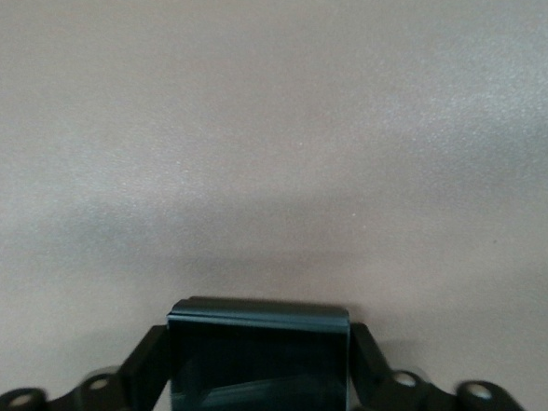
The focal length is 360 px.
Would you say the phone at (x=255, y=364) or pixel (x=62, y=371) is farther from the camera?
pixel (x=62, y=371)
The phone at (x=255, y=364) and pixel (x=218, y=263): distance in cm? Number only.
4.3
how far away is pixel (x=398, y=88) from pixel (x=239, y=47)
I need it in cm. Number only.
6.3
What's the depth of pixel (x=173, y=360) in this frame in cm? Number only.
14.1
